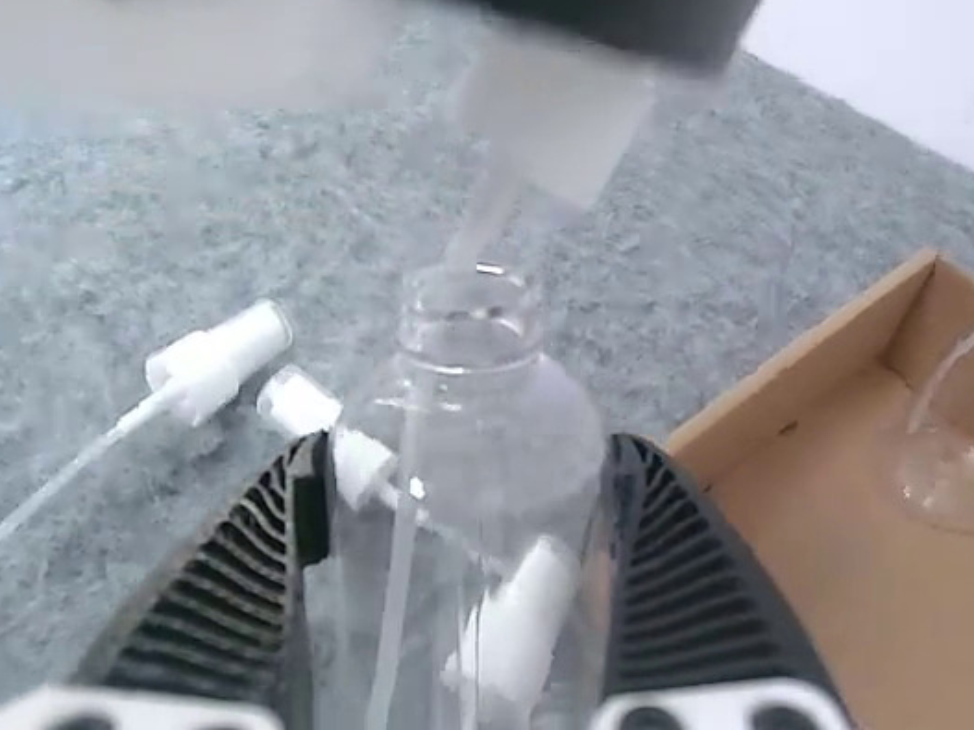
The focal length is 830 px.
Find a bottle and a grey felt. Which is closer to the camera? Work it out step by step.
Bottle: pixel (468, 451), depth ≈ 11.6 cm
Grey felt: pixel (67, 244), depth ≈ 32.9 cm
Depths: 11.6 < 32.9
Answer: bottle
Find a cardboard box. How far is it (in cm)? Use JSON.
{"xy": [941, 629], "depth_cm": 29.3}
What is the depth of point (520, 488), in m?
0.12
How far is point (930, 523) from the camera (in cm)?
31.9
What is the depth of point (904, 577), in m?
0.30
